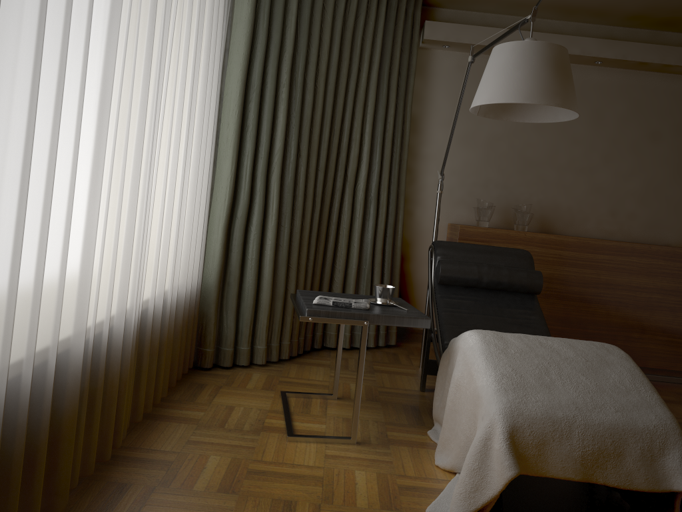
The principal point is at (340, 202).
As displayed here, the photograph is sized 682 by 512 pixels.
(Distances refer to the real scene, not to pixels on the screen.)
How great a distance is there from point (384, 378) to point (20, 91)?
8.49 ft

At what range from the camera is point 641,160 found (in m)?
4.35

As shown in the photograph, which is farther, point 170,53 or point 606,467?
point 170,53

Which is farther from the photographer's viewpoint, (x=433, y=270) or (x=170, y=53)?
(x=433, y=270)

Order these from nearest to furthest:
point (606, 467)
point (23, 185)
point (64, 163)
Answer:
point (23, 185) < point (64, 163) < point (606, 467)

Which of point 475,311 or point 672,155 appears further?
point 672,155

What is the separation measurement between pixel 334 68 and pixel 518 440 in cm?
243

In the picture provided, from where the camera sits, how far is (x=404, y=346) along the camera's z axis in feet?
13.7

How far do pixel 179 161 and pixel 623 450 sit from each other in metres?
1.91

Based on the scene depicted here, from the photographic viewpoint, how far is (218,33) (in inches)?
115

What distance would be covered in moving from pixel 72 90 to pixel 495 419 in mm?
1536

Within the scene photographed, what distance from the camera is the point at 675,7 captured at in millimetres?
3880

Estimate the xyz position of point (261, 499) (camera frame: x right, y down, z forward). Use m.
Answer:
(-0.25, 0.93, 1.84)

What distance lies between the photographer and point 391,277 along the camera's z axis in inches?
161

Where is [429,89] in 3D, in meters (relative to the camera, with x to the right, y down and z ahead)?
(0.66, -0.84, 4.36)

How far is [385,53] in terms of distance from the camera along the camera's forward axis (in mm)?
3934

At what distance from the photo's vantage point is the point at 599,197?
14.3 ft

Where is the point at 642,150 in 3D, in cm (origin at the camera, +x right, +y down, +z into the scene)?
(223, -39, 435)

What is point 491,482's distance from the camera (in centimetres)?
178

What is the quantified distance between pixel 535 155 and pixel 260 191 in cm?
221

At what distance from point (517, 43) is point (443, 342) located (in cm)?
142

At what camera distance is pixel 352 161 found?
381 cm

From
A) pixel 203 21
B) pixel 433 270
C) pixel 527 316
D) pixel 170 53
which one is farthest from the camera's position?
pixel 433 270
